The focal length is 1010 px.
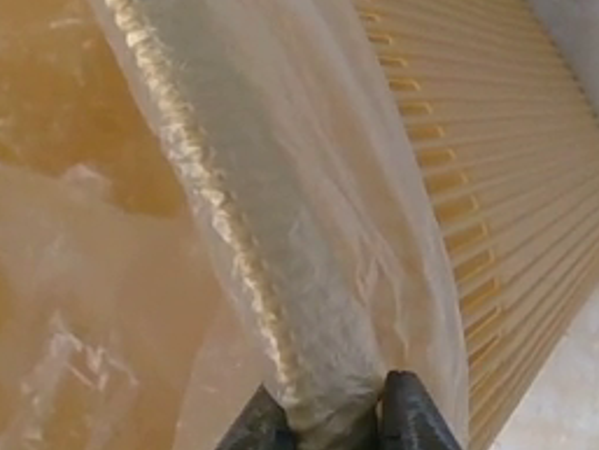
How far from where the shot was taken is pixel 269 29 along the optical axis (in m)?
0.133

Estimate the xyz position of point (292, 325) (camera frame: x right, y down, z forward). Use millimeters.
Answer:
(-1, 12, 116)

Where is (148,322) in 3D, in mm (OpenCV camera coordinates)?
(-42, 28, 291)

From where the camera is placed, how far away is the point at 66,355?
0.953 feet

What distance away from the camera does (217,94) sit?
119mm

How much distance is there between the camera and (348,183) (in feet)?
0.443

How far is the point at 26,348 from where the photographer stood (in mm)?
293

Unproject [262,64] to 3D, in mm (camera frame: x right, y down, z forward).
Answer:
(-4, -20, 127)

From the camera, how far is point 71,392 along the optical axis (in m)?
0.285

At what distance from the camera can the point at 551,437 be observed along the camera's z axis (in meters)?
0.417

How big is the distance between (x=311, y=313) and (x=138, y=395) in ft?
0.568

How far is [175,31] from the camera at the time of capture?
0.392 feet

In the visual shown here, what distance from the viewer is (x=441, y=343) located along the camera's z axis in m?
0.154
